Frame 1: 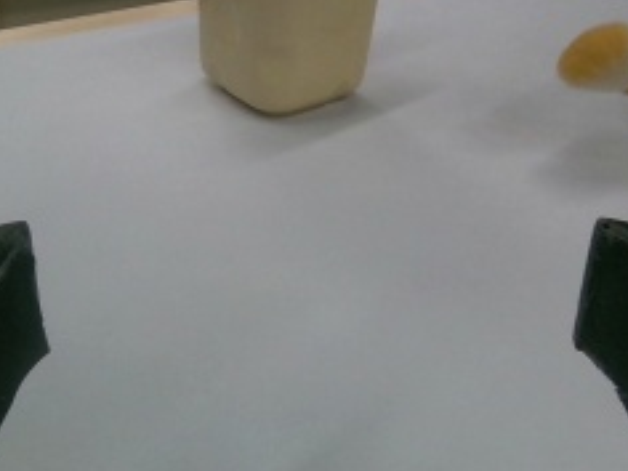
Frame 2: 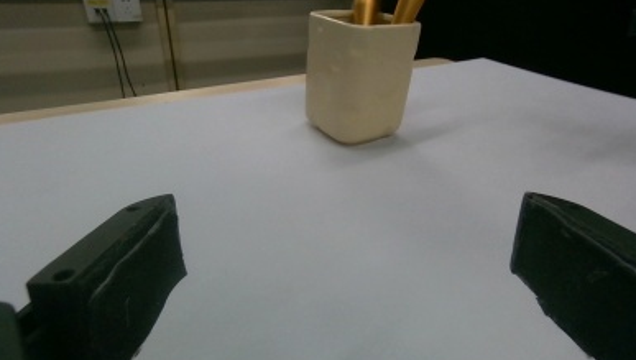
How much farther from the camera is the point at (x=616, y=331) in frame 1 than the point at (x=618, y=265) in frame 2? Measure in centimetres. 2.4 cm
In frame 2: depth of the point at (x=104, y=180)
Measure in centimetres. 26.7 cm
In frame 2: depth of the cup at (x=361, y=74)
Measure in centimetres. 30.0 cm
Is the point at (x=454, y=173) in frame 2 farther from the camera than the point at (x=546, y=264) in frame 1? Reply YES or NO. YES
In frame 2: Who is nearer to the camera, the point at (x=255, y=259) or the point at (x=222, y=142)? the point at (x=255, y=259)
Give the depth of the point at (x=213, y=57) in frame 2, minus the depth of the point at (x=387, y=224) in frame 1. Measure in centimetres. 123.4 cm
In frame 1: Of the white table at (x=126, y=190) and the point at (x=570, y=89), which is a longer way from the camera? the point at (x=570, y=89)
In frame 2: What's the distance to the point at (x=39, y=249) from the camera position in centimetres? 20.4 cm
